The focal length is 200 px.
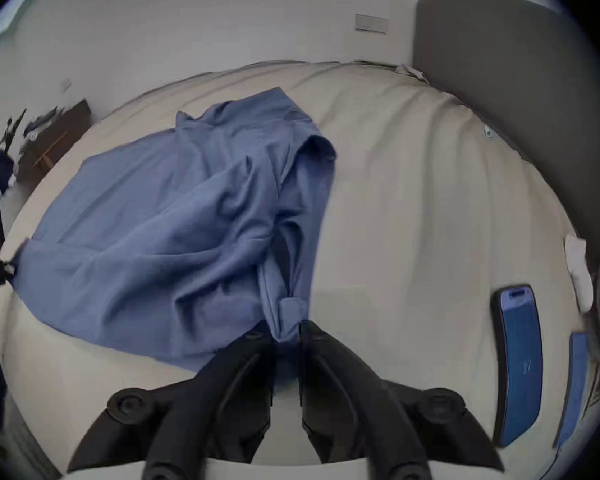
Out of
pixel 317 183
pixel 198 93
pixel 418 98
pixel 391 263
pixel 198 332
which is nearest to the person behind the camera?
pixel 198 332

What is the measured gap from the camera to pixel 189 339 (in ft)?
0.410

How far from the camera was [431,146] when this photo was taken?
251 mm

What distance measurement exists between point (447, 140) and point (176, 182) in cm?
42.6

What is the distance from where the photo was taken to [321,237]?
6.51 inches

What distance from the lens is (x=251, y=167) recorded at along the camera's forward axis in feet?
0.609

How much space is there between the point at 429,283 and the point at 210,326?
168mm

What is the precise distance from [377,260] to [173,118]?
0.537m

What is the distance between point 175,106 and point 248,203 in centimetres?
56.3

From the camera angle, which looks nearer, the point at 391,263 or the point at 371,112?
the point at 391,263

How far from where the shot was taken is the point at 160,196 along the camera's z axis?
20.6 centimetres

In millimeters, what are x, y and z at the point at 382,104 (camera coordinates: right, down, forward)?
(181, -289, 355)

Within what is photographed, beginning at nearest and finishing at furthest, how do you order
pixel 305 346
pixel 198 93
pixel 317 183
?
1. pixel 305 346
2. pixel 317 183
3. pixel 198 93

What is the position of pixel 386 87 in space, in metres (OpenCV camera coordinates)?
(0.259, -0.438, 0.454)

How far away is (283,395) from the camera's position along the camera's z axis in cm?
10.3

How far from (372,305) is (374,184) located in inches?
4.98

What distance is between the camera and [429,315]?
4.89 inches

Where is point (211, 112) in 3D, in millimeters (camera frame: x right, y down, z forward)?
(-154, -230, 297)

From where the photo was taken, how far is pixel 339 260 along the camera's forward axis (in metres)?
0.153

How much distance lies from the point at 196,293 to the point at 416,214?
204 mm

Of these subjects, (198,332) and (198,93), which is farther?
(198,93)

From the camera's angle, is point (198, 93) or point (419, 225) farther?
point (198, 93)

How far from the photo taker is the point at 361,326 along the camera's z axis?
0.125 m
